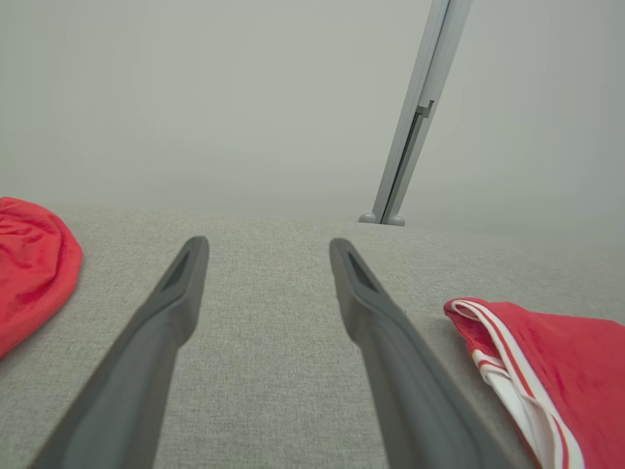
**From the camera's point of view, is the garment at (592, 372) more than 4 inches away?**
yes

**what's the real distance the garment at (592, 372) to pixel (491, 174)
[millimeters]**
598 millimeters

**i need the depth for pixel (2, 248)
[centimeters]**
23.5 centimeters

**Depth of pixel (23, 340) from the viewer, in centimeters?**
20.2 centimeters

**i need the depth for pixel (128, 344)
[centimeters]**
6.4 centimeters

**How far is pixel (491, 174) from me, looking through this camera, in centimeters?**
74.5 centimeters

